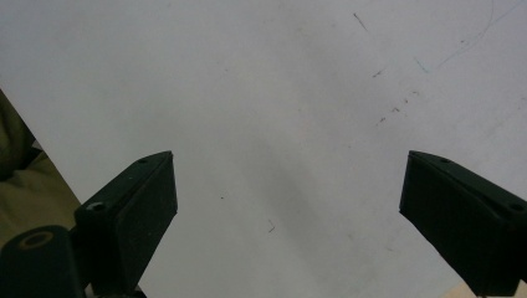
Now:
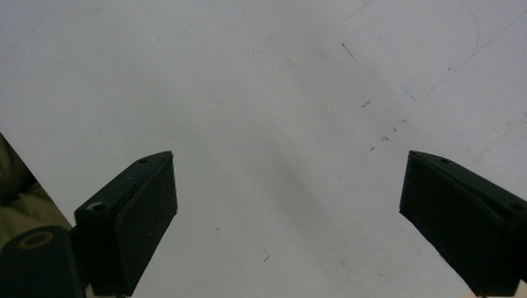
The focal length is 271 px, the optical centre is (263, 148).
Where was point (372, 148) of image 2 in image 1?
[382, 119]
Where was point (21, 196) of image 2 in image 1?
[18, 174]
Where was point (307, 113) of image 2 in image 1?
[317, 82]
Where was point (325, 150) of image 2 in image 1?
[334, 120]
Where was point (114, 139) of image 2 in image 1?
[120, 104]
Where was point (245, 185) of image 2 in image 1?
[251, 153]
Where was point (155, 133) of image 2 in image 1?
[162, 99]
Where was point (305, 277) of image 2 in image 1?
[310, 249]
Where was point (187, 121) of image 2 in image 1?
[194, 87]
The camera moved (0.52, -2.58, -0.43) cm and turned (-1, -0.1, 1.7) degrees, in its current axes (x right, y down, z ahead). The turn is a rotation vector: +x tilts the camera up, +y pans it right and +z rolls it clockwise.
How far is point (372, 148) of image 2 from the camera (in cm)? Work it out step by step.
Match in image 1: (382, 119)
Lens distortion: small
With the camera's turn undone = (382, 119) rotated by (1, 0.1, -1.7) degrees = (382, 111)
Disparity in y = 111 - 148 = -37 px
Pixels from centre = 111 - 148 = -37 px
Depth = (focal length * move down - pixels from centre * move ahead) / disparity = (271 * (-2.58) - (-37) * (-0.43)) / (-37) = (-699.18 - 15.91) / (-37) = -715.09 / (-37) = 19.3 cm
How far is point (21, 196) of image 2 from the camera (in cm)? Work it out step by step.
Match in image 1: (18, 174)
Lens distortion: small
With the camera's turn undone = (18, 174) rotated by (1, 0.1, -1.7) degrees = (20, 176)
Disparity in y = 176 - 196 = -20 px
Pixels from centre = 176 - 148 = 28 px
Depth = (focal length * move down - pixels from centre * move ahead) / disparity = (271 * (-2.58) - 28 * (-0.43)) / (-20) = (-699.18 - (-12.04)) / (-20) = -687.14 / (-20) = 34.4 cm
